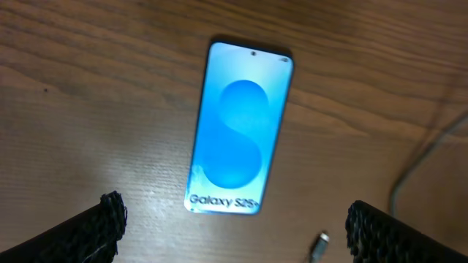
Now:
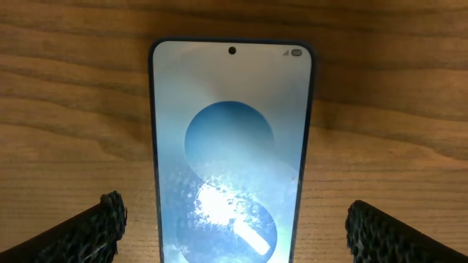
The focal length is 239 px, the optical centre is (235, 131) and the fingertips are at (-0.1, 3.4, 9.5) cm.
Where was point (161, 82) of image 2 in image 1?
[213, 64]
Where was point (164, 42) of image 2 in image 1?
[218, 42]
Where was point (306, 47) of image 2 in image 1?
[290, 58]
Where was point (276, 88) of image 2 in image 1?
[272, 77]
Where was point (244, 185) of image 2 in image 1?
[246, 129]
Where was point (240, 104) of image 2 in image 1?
[253, 83]
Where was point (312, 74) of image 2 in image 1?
[291, 73]
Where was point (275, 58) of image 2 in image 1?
[273, 61]
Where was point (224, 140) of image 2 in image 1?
[241, 102]
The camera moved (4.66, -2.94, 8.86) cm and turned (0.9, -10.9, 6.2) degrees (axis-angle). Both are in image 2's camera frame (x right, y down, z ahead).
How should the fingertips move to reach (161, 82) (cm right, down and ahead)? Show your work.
Match in image 1: (213, 64)
Lens distortion: small
With the camera's turn undone = (213, 64) rotated by (-0.9, 10.9, -6.2) degrees = (252, 68)
Disparity in x = 252 − 161 = 91 px
Pixels from centre = 252 − 235 = 17 px
Depth = (focal length × move right − pixels from centre × move ahead) ÷ disparity = (239 × 4.66 − 17 × 8.86) ÷ 91 = (1113.74 − 150.62) ÷ 91 = 963.12 ÷ 91 = 10.6 cm
Right of the camera = (x − centre x) × depth ÷ focal length = (161 − 235) × 10.6 ÷ 239 = -3.3 cm
Down from the camera = (y − centre y) × depth ÷ focal length = (82 − 131) × 10.6 ÷ 239 = -2.2 cm
From the fingertips = (right, down, depth) − fingertips = (-3.3, -2.2, 10.6) − (-0.1, 3.4, 9.5) = (-3.2, -5.6, 1.1) cm
If I closed now, would that point be between the fingertips? no
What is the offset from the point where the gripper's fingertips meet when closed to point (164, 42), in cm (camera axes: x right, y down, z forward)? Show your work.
Match in image 1: (218, 42)
Lens distortion: small
With the camera's turn undone = (218, 42) rotated by (-0.9, 10.9, -6.2) degrees = (254, 46)
Disparity in x = 254 − 164 = 90 px
Pixels from centre = 254 − 235 = 19 px
Depth = (focal length × move right − pixels from centre × move ahead) ÷ disparity = (239 × 4.66 − 19 × 8.86) ÷ 90 = (1113.74 − 168.34) ÷ 90 = 945.4 ÷ 90 = 10.5 cm
Right of the camera = (x − centre x) × depth ÷ focal length = (164 − 235) × 10.5 ÷ 239 = -3.1 cm
Down from the camera = (y − centre y) × depth ÷ focal length = (42 − 131) × 10.5 ÷ 239 = -3.9 cm
From the fingertips = (right, down, depth) − fingertips = (-3.1, -3.9, 10.5) − (-0.1, 3.4, 9.5) = (-3.0, -7.3, 1.0) cm
If I closed now, would that point be between the fingertips? no
